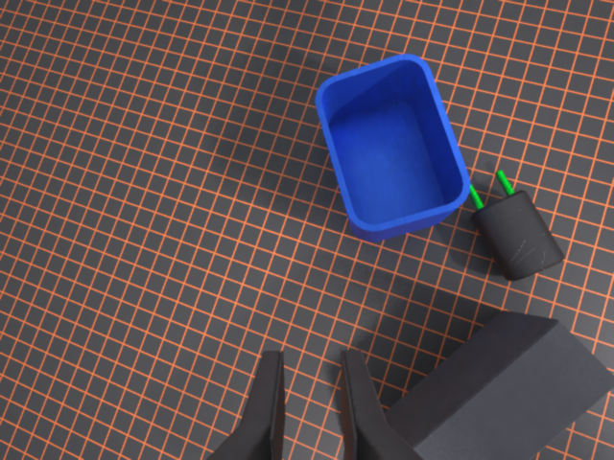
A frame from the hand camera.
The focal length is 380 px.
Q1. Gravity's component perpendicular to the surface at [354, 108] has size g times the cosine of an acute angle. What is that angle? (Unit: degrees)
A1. about 89°

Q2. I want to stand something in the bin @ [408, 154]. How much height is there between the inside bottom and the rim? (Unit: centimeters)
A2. about 4.6 cm

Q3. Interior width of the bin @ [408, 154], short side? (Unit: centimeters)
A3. about 5.6 cm

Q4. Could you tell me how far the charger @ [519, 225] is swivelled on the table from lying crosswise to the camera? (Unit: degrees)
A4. about 66°

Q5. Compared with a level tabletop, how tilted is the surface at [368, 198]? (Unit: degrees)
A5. about 0°

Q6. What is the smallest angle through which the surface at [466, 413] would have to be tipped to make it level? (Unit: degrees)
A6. about 0°

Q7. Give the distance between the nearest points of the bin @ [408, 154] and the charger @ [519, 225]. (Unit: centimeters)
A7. about 0.8 cm

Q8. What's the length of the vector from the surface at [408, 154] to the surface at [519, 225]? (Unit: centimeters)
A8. about 7.7 cm

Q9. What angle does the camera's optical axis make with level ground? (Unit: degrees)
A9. about 78°

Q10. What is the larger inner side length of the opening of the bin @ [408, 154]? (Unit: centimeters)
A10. about 8.2 cm

